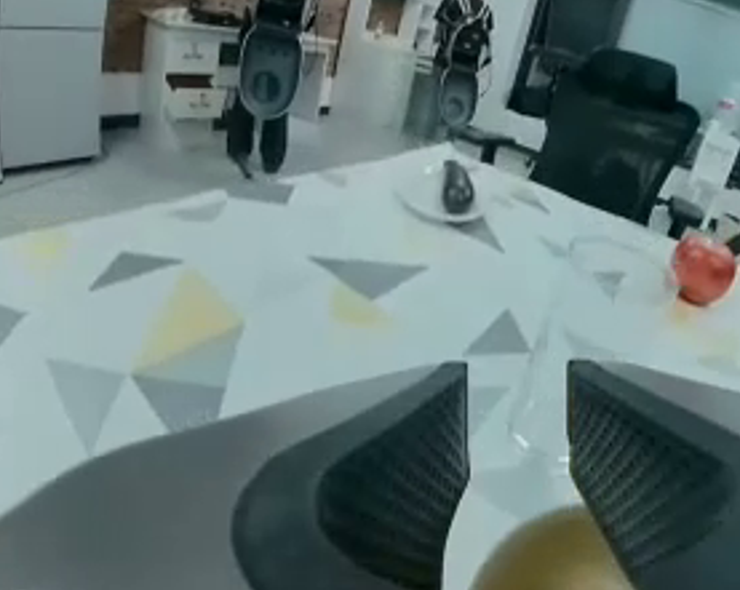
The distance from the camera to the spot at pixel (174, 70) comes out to 2.143 m.
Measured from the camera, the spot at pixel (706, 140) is 2.271 m away.
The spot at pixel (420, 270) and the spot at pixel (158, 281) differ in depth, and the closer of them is the spot at pixel (158, 281).
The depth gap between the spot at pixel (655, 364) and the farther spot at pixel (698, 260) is 0.047 m.
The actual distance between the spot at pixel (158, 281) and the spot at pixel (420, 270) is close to 0.220 m.
